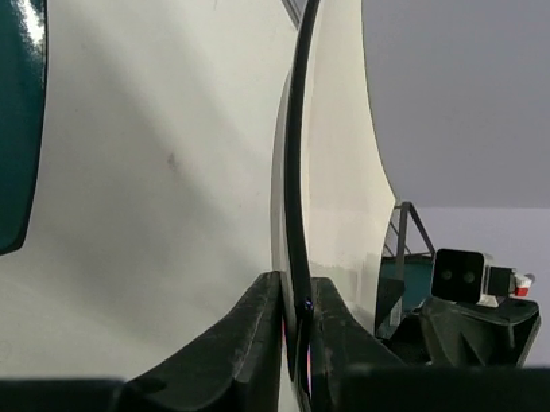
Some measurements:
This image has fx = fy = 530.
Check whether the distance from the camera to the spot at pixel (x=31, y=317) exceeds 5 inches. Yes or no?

yes

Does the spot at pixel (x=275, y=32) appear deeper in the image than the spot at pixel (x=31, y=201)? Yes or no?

yes

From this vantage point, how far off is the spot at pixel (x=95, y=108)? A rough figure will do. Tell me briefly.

14 inches from the camera.

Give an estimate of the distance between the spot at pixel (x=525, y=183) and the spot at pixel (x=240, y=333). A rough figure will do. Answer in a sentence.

The distance is about 36 inches.

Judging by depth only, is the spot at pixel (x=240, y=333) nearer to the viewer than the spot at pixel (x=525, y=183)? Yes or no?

yes

